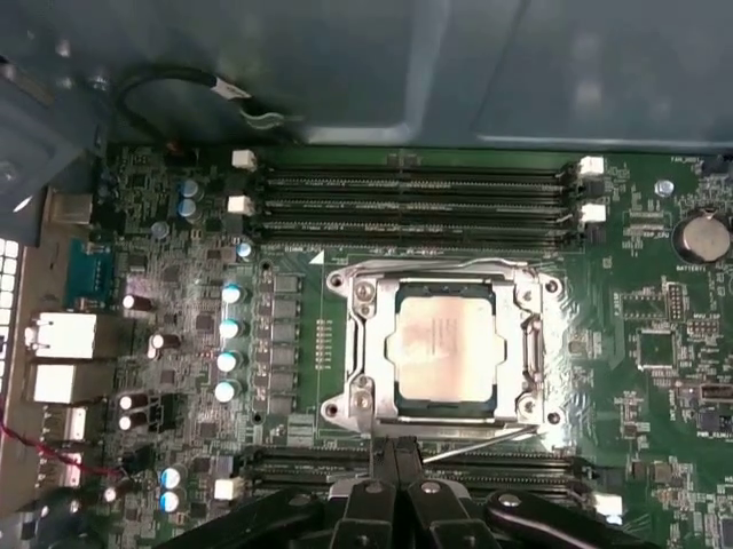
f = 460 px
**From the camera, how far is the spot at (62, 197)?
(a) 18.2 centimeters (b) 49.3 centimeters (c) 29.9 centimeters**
a

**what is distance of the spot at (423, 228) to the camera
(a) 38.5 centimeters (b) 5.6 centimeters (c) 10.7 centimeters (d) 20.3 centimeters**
d

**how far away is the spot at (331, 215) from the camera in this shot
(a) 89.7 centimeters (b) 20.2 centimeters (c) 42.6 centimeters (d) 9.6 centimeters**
b

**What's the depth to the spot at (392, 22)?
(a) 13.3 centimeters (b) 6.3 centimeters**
a

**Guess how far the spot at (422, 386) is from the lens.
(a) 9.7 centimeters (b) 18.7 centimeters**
b

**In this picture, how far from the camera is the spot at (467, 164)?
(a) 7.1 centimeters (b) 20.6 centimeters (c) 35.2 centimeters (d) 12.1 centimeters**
b

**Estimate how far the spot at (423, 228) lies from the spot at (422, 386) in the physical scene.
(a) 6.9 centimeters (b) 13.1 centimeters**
a

